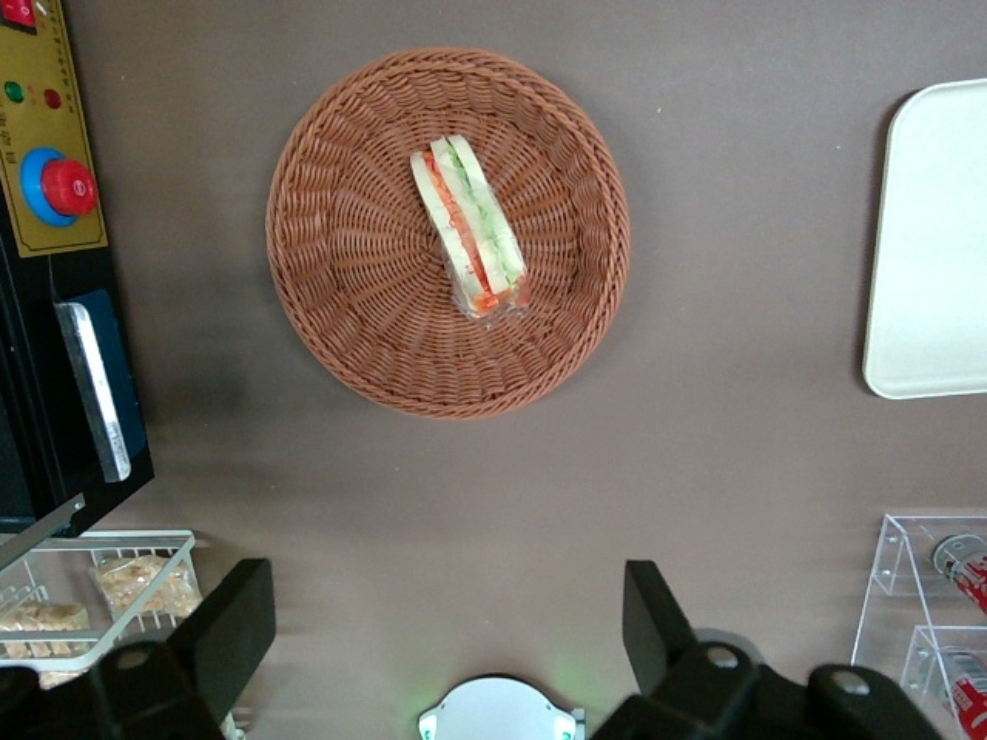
Horizontal centring requires the round reddish-brown basket located at (340, 261) to move toward the right.
For the sandwich located at (472, 230) to end up where the round reddish-brown basket located at (340, 261) is, the camera-frame move is 12 centimetres to the left, 0 centimetres down and 10 centimetres forward.
